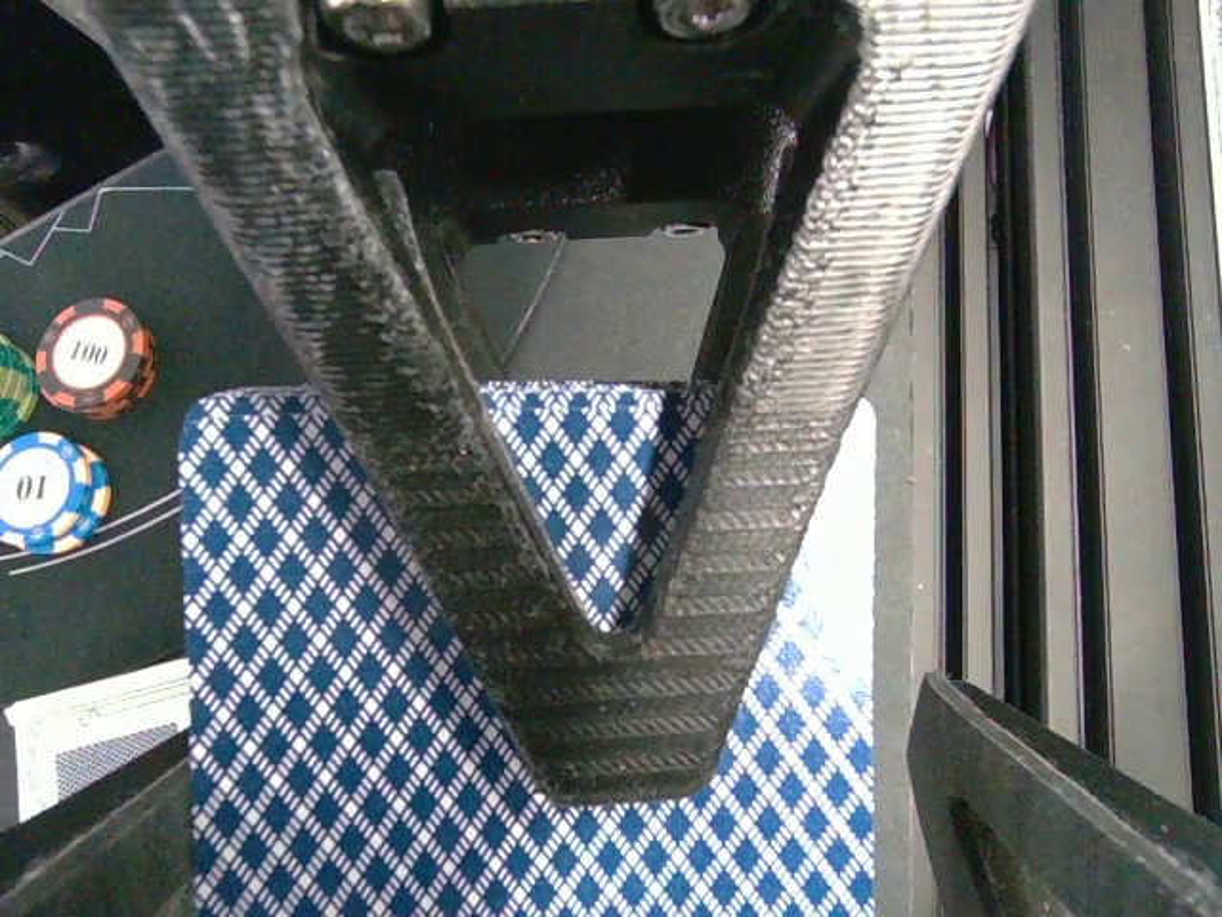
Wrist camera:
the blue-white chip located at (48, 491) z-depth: 10 inches.
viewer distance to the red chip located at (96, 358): 10 inches.
